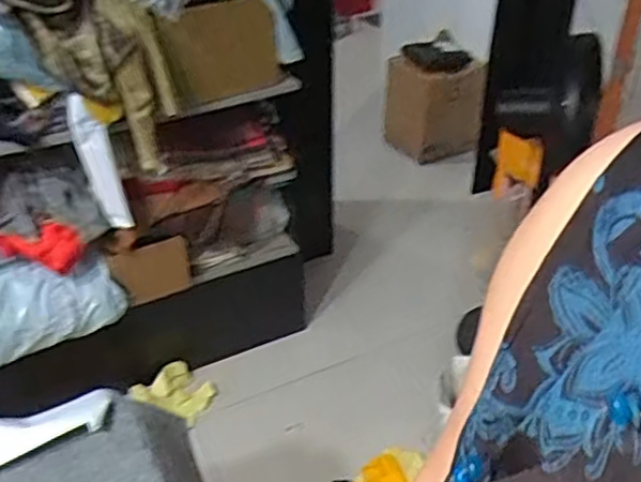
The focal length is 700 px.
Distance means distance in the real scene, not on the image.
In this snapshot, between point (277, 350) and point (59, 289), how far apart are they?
69.1 centimetres

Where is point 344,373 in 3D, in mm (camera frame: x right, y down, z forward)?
(69, 385, 2022)

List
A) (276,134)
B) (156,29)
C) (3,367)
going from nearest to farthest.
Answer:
(156,29), (3,367), (276,134)

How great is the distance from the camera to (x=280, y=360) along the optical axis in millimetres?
2051

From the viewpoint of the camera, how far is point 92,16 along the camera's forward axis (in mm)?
1373

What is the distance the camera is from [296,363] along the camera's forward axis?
6.677 feet

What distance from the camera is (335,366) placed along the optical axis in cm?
203.0

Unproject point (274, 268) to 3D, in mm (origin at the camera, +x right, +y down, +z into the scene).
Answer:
(-139, 84, 2131)

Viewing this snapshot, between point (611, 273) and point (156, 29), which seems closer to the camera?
point (611, 273)

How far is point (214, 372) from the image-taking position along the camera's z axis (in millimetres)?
1987

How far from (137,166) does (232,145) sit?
0.803 ft

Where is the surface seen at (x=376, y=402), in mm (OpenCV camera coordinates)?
(159, 460, 1979)

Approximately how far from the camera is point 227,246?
6.138 feet

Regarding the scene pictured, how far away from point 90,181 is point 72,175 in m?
0.040

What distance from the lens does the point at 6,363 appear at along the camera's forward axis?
5.280 ft

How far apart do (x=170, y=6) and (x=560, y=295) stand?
1319 mm

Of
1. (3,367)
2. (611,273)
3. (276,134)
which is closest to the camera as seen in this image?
(611,273)

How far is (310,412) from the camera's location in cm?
192.9

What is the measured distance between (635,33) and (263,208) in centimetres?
96.5

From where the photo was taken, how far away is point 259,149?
179.9 cm

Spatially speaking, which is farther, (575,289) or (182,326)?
(182,326)

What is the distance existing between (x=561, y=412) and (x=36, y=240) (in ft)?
4.954

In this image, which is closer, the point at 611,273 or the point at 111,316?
the point at 611,273
